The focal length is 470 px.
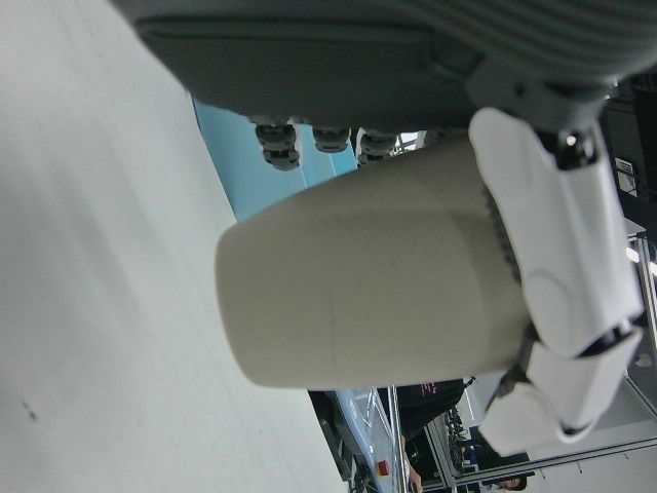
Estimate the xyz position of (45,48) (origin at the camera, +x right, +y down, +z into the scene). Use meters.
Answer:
(-0.178, -0.122, 0.295)

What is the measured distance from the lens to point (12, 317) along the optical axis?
0.722 feet

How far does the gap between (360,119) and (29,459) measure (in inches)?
8.47

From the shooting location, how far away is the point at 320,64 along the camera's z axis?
7.7 cm

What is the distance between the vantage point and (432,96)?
0.083 m

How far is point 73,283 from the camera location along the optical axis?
262mm

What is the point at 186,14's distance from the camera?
73 mm

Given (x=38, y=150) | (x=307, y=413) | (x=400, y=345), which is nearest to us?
(x=400, y=345)

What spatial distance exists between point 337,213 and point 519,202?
0.050 m

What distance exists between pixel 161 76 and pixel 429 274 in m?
0.409

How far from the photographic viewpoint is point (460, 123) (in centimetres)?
9.2

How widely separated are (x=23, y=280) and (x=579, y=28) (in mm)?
255

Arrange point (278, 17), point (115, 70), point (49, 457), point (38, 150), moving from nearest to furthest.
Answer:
point (278, 17) < point (49, 457) < point (38, 150) < point (115, 70)

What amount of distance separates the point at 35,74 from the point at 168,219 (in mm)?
135

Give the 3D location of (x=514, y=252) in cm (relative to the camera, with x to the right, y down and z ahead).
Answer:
(3.3, 0.1, 8.4)

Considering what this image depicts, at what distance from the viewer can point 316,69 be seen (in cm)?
7.9

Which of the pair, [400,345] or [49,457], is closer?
[400,345]

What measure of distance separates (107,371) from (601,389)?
257 mm

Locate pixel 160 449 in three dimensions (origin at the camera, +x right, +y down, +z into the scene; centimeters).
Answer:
(-10.4, 12.6, 29.1)

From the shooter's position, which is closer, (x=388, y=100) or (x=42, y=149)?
(x=388, y=100)

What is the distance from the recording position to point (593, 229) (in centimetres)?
7.3

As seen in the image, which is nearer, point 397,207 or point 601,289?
point 601,289

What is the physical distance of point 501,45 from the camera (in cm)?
6.1
